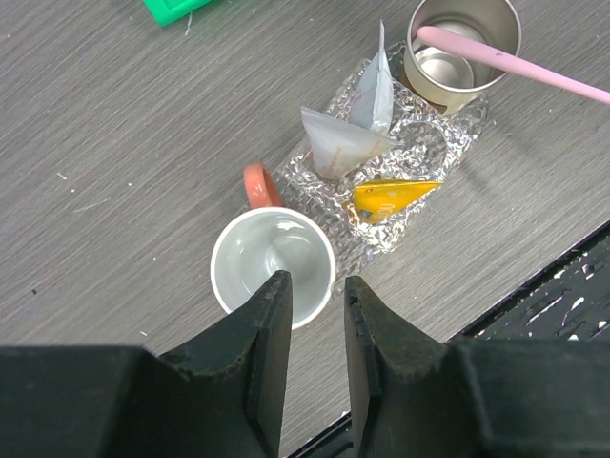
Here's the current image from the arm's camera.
Give me the depth of the point at (173, 304). Answer in centimetres. No need to be exact.
38
What is the distance between the camera and the point at (560, 45) in centimetres? No need to be exact.
35
Depth of the point at (599, 325) from the viewer in centimetres? No need to be exact.
34
What's the range from the camera to the point at (341, 79) in centimetres? No need to be exact.
37
From the camera, how far is the point at (604, 255) in centimetres? No need to be exact.
35
The point at (543, 195) is how far from the camera in centimetres? No need to be exact.
35
